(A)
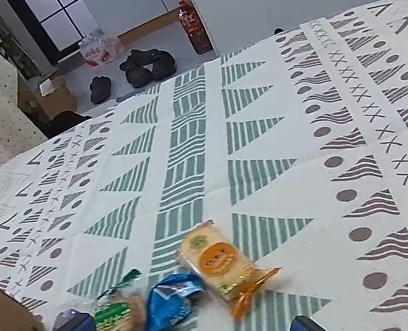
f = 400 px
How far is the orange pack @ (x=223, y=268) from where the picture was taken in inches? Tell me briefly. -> Close to 11.2 in.
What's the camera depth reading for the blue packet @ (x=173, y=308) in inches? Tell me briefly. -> 11.3 in.
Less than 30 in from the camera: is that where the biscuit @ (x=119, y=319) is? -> Yes
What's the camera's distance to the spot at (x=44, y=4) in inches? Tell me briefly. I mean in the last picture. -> 119.0 in.
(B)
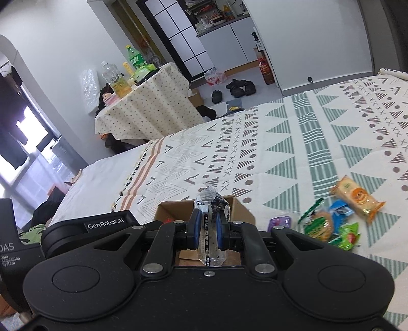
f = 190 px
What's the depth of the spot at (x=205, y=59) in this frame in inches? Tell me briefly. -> I'd estimate 112.9 in.
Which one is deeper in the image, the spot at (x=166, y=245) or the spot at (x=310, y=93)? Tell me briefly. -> Probably the spot at (x=310, y=93).
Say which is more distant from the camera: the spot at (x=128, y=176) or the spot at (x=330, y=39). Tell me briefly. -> The spot at (x=330, y=39), it's more distant.
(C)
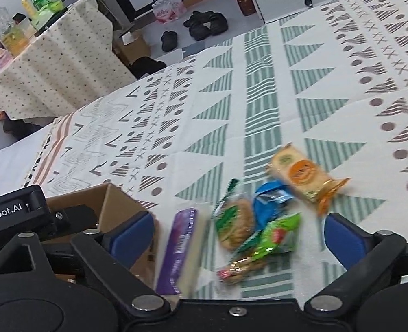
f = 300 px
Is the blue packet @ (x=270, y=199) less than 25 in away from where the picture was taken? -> Yes
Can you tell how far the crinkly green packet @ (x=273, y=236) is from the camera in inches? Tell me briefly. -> Close to 10.5 in.
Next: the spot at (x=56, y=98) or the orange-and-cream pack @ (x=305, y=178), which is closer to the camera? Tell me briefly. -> The orange-and-cream pack @ (x=305, y=178), by the look of it.
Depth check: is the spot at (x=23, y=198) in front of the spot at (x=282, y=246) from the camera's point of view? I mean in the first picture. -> No
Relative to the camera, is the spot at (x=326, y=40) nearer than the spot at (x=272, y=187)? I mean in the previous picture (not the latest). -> No
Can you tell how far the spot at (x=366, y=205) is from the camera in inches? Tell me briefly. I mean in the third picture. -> 10.4 in from the camera.
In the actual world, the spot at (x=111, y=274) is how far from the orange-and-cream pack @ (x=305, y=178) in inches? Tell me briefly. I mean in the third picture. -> About 10.1 in apart.
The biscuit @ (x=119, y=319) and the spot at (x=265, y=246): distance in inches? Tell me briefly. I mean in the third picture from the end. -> The distance is about 5.2 in.
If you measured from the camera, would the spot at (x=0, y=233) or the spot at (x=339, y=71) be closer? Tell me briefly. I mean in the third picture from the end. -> Should be the spot at (x=339, y=71).
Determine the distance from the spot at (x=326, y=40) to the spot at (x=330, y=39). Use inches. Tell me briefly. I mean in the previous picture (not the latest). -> They're about 1.2 in apart.
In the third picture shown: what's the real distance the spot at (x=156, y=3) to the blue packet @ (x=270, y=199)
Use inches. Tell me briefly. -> Looks like 102.3 in.
